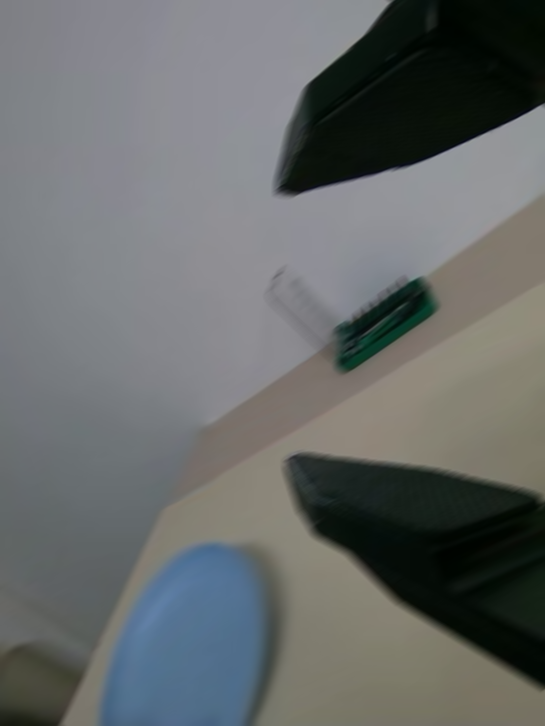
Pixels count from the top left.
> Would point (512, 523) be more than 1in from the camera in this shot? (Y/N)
Y
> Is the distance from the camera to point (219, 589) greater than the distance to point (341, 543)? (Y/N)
Y
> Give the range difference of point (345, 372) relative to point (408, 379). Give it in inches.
The gap is 5.1in.
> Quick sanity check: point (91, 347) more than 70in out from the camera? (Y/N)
N
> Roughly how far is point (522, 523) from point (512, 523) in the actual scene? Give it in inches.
Around 0.1in, point to point.
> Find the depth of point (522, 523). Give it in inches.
The depth is 2.6in.
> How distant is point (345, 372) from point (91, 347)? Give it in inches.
Around 18.9in.
